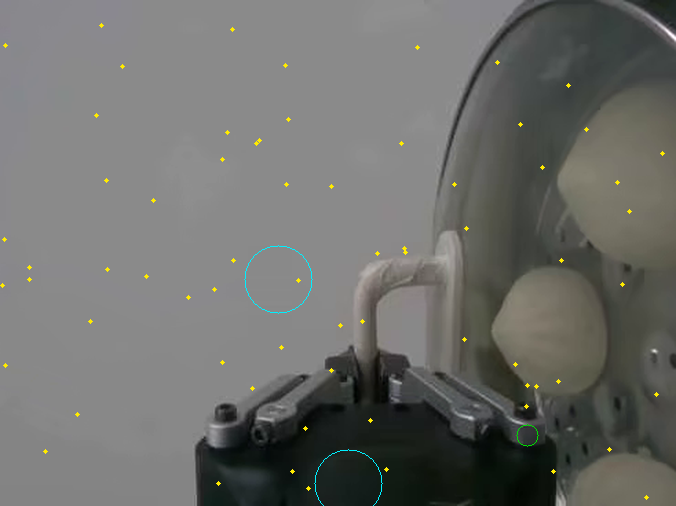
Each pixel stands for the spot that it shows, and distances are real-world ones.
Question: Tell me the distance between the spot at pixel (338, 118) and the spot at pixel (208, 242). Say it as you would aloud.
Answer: Nineteen centimetres

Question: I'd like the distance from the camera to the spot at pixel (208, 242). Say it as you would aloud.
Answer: Forty-eight centimetres

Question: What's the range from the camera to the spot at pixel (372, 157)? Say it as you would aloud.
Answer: Forty-nine centimetres

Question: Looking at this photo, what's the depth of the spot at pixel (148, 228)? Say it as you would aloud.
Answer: Forty-eight centimetres

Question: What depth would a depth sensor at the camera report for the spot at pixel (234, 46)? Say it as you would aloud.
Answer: Forty-nine centimetres

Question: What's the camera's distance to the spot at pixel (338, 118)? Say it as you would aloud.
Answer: Forty-nine centimetres

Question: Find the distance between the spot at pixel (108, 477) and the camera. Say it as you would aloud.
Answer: Forty-seven centimetres

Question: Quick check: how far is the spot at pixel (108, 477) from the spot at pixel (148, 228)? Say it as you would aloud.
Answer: Twenty-six centimetres

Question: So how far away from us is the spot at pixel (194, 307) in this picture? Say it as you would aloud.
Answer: Forty-eight centimetres

